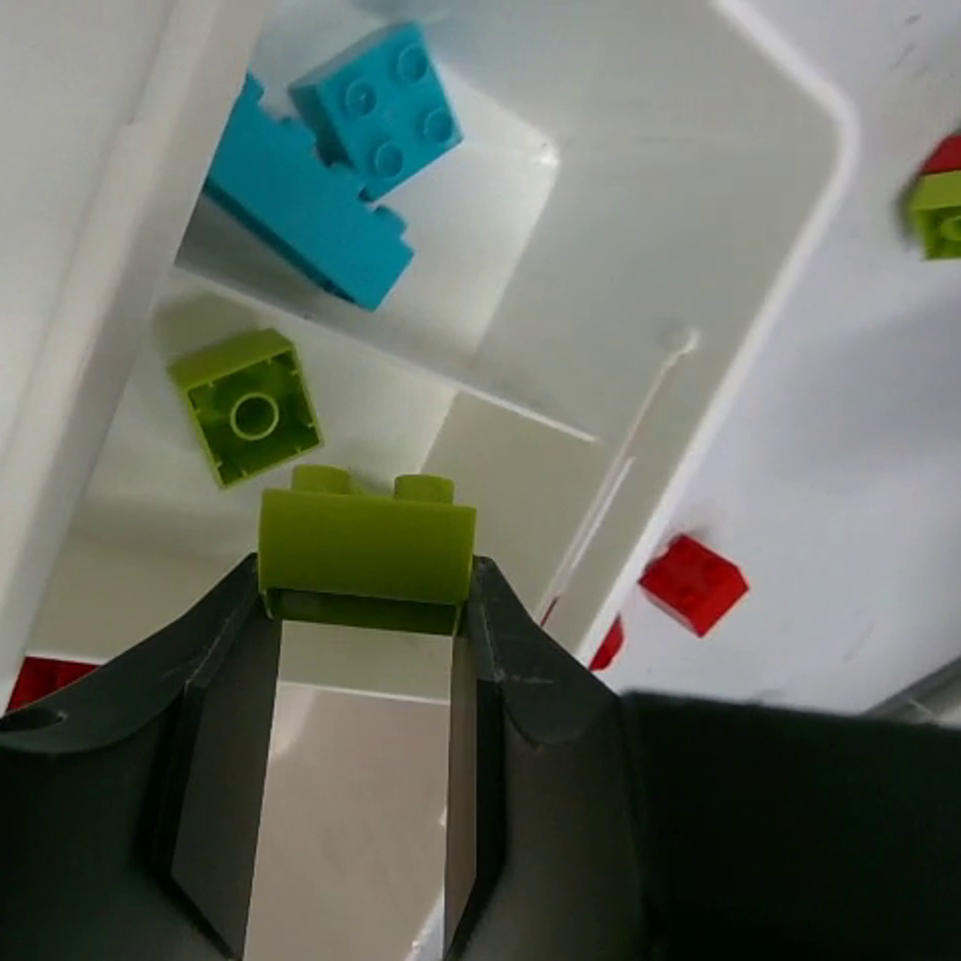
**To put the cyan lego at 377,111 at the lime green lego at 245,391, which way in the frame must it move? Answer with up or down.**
Down

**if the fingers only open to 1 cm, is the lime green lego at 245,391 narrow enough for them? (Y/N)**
N

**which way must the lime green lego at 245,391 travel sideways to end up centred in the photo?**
Right

